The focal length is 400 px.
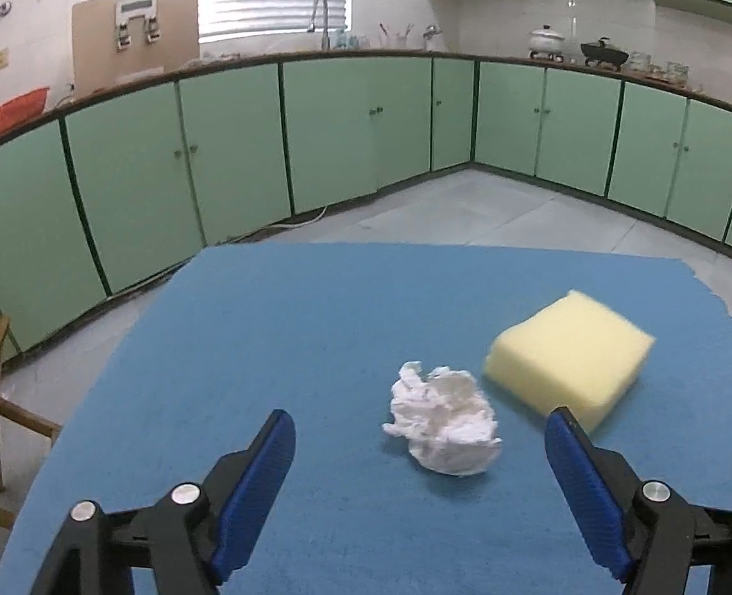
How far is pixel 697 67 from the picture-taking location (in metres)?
1.373

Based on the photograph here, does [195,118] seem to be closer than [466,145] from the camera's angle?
Yes

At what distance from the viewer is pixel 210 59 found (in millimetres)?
1284

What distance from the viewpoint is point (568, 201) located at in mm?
1916

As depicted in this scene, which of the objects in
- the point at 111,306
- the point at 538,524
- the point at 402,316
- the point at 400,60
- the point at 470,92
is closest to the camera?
the point at 538,524

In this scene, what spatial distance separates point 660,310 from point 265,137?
1506mm

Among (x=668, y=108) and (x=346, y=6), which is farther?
(x=346, y=6)

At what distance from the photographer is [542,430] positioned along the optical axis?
8.04 inches

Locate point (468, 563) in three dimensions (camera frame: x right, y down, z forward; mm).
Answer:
(43, 122, 146)

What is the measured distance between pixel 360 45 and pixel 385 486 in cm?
247.5

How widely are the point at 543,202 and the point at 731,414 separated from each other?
194.1cm

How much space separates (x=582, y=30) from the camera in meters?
1.827

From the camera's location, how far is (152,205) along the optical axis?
125.7 centimetres

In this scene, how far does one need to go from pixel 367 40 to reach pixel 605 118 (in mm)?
1477

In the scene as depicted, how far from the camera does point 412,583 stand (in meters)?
0.141

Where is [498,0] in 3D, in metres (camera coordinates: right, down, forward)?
(0.869, -2.186, 2.147)

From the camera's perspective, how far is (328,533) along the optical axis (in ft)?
0.546

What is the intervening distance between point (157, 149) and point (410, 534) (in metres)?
1.426

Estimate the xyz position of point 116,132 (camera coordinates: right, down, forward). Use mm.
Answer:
(-864, -549, 1049)

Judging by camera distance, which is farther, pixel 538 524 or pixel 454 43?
pixel 454 43

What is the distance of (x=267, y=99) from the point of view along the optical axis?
4.537 ft

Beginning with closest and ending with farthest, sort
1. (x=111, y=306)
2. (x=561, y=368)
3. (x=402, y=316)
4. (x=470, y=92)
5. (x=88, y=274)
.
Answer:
(x=561, y=368), (x=402, y=316), (x=88, y=274), (x=111, y=306), (x=470, y=92)

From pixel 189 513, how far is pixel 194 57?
5.622 feet
